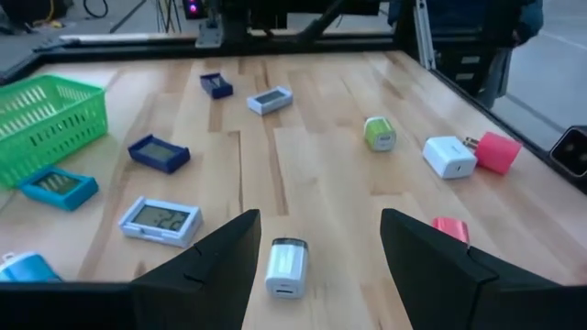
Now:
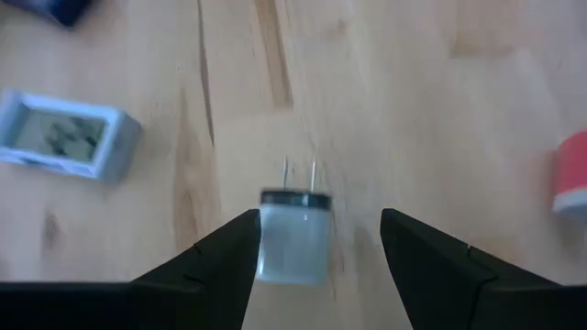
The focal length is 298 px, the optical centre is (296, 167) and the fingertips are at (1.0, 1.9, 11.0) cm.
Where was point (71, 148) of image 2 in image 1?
[166, 224]
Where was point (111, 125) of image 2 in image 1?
[192, 213]
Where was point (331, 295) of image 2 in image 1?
[309, 309]
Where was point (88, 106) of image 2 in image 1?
[180, 205]
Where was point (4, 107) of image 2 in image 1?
[136, 203]
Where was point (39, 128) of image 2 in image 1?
[150, 214]
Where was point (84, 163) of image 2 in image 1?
[174, 231]
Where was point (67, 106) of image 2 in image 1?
[168, 205]
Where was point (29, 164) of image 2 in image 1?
[140, 232]
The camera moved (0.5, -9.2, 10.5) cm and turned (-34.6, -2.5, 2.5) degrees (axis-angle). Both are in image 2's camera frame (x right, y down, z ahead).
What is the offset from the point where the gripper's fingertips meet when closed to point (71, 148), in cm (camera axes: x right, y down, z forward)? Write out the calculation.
Match in image 1: (166, 224)
Lens distortion: small
With the camera's turn undone = (166, 224) rotated by (34.6, 2.5, -2.5) degrees = (172, 42)
Shift in y = 42 - 148 = -106 px
Pixels from centre = 42 - 167 = -125 px
Depth = (focal length * move down - pixels from centre * move ahead) / shift = (298 * (-9.2) - (-125) * 10.5) / (-106) = (-2741.6 - (-1312.5)) / (-106) = -1429.1 / (-106) = 13.5 cm
Right of the camera = (x - centre x) * depth / focal length = (71 - 296) * 13.5 / 298 = -10.2 cm
Down from the camera = (y - centre y) * depth / focal length = (148 - 167) * 13.5 / 298 = -0.9 cm
From the fingertips = (right, down, depth) - fingertips = (-10.2, -0.9, 13.5) - (1.0, 1.9, 11.0) = (-11.2, -2.8, 2.5) cm
Between the fingers? no
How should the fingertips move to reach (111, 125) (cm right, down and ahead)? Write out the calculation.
Match in image 1: (192, 213)
Lens distortion: small
With the camera's turn undone = (192, 213) rotated by (34.6, 2.5, -2.5) degrees = (196, 28)
Shift in y = 28 - 125 = -97 px
Pixels from centre = 28 - 167 = -139 px
Depth = (focal length * move down - pixels from centre * move ahead) / shift = (298 * (-9.2) - (-139) * 10.5) / (-97) = (-2741.6 - (-1459.5)) / (-97) = -1282.1 / (-97) = 13.2 cm
Right of the camera = (x - centre x) * depth / focal length = (111 - 296) * 13.2 / 298 = -8.2 cm
Down from the camera = (y - centre y) * depth / focal length = (125 - 167) * 13.2 / 298 = -1.9 cm
From the fingertips = (right, down, depth) - fingertips = (-8.2, -1.9, 13.2) - (1.0, 1.9, 11.0) = (-9.2, -3.8, 2.2) cm
Between the fingers? no
